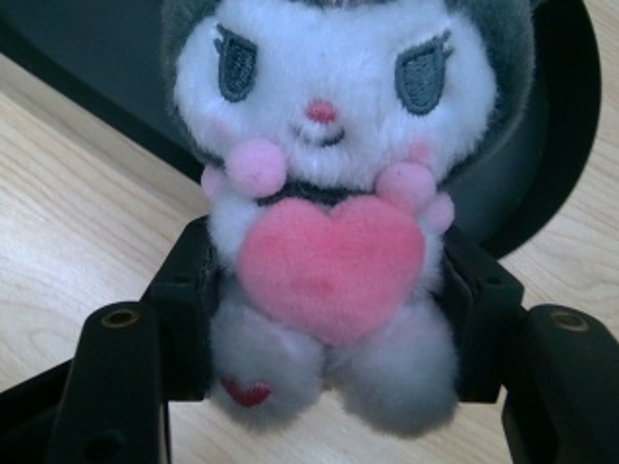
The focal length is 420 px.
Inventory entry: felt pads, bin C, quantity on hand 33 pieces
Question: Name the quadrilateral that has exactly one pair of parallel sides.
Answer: A trapezoid (trapezium in British English)

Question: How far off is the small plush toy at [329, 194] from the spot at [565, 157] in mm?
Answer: approx. 158 mm

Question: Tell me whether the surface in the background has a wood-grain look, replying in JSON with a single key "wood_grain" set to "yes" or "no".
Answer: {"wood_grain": "yes"}

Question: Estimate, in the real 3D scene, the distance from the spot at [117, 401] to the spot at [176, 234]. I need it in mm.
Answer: approx. 135 mm

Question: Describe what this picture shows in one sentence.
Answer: A black gripper holds a white and dark grey plush character with a pink heart on its front, above a light wood-grain surface with a dark object behind it.

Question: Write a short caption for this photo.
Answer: Plush character in a gripper's grasp

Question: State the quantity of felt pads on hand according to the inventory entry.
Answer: There are 33 pieces of felt pads on hand.

